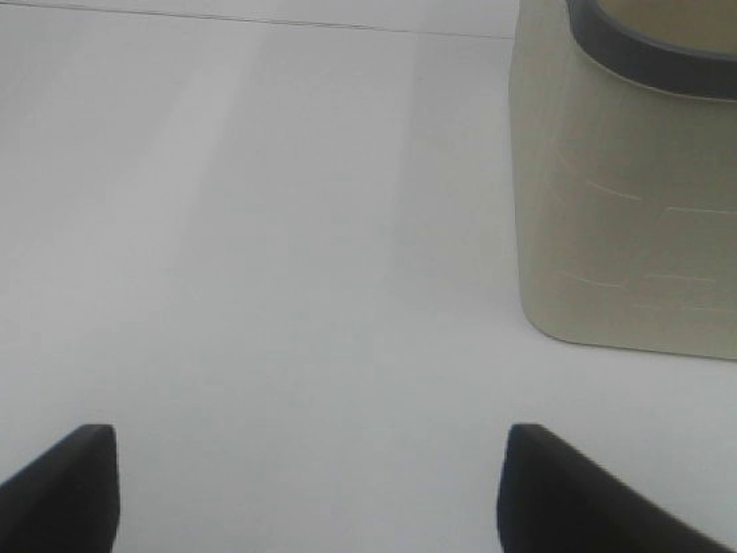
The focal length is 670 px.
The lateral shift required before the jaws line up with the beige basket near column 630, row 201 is 16.0 cm to the right.
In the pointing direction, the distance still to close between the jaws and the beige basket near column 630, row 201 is 21.8 cm.
